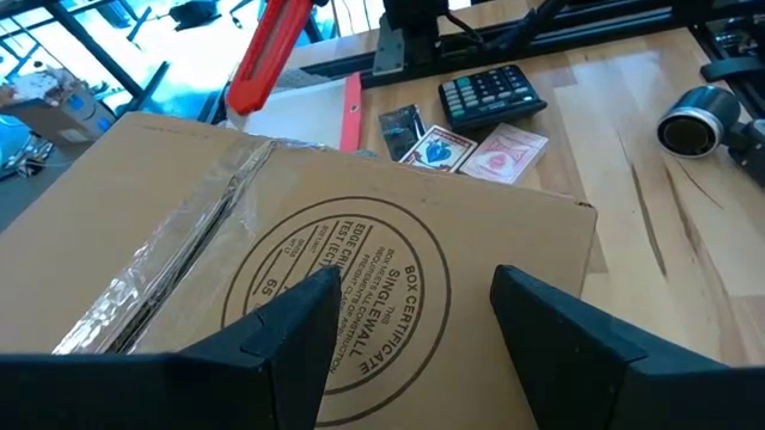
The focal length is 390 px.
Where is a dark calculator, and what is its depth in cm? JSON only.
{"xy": [490, 97], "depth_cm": 51.2}
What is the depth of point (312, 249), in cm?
14.2
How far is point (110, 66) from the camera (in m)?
2.462
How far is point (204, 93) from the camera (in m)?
2.455
